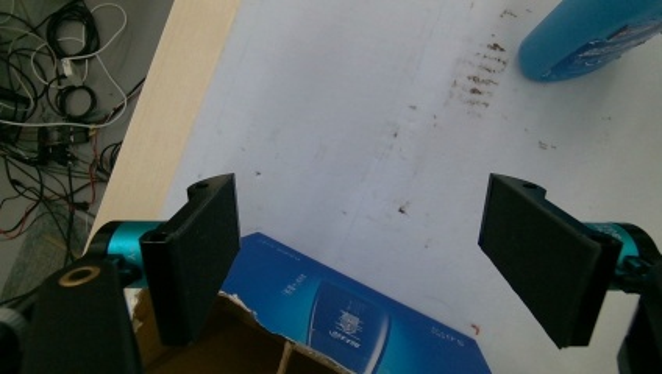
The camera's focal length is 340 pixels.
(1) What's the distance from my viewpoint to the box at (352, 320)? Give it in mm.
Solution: 252
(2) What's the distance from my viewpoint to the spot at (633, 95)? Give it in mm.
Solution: 305
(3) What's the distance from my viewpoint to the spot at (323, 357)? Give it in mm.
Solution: 190
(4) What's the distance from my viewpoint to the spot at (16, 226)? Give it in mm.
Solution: 1236
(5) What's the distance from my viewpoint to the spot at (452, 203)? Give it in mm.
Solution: 333
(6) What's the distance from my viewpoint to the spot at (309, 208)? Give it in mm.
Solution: 357
